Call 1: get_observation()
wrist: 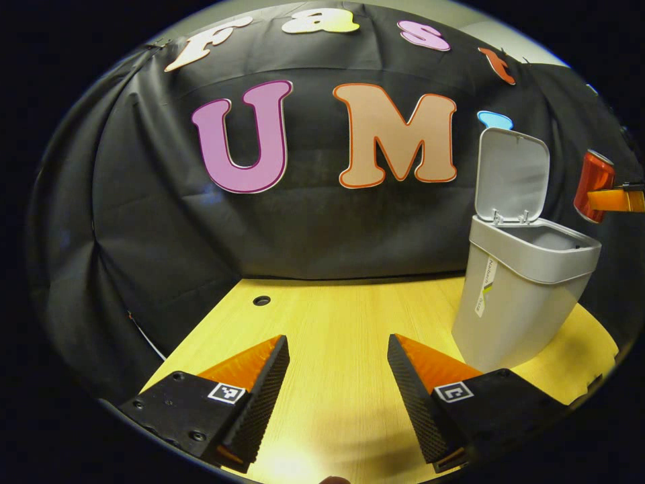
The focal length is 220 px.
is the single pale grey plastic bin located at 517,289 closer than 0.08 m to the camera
No
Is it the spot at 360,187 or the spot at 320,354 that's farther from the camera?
The spot at 360,187
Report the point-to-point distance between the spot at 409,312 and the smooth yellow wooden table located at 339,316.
Approximately 0.163 m
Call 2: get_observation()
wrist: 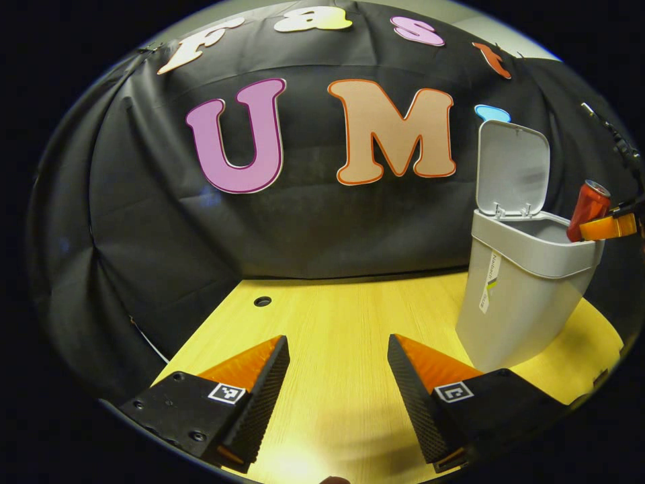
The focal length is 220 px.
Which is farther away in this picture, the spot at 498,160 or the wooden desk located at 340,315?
The wooden desk located at 340,315
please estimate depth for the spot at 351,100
Approximately 0.387 m
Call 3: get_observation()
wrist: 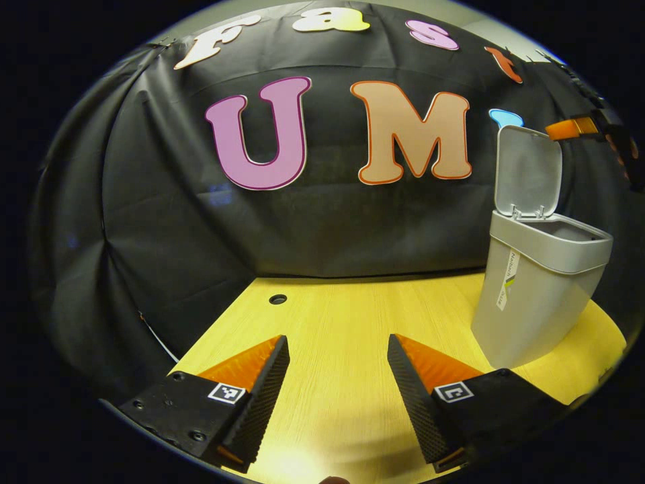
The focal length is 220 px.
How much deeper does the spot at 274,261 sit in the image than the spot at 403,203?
Approximately 0.106 m
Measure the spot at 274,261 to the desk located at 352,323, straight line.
Approximately 0.292 m
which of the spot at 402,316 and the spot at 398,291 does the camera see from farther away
The spot at 398,291
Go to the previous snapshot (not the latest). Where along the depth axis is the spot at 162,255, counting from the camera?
Approximately 0.485 m
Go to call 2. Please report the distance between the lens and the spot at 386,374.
Approximately 0.282 m
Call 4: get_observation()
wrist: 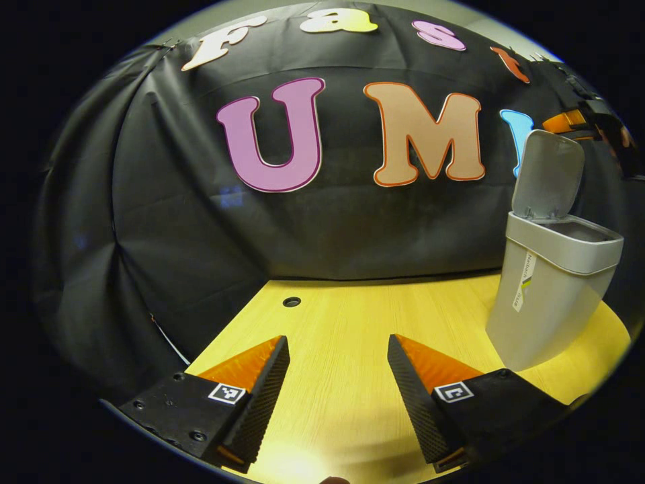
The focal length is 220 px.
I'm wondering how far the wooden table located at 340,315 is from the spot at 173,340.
Approximately 0.563 m
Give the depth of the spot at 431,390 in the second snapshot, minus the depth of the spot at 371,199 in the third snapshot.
-0.423 m
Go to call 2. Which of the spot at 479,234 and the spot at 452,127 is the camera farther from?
The spot at 452,127
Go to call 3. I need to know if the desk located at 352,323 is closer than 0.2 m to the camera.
No
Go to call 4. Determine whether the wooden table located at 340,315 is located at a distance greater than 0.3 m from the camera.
Yes
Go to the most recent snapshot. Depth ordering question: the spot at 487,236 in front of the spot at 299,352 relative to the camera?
No
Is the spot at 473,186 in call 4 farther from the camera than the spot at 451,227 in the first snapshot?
No
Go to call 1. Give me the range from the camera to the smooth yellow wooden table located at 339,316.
Approximately 0.465 m
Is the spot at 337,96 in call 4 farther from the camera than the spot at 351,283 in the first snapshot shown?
No
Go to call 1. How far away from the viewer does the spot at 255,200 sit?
Approximately 0.494 m
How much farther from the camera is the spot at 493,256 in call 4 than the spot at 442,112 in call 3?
0.089 m
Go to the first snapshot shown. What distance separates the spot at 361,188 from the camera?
Approximately 0.483 m
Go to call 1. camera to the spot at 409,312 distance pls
Approximately 0.443 m
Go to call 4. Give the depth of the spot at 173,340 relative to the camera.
Approximately 0.505 m
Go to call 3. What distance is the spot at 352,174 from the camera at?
Approximately 0.466 m
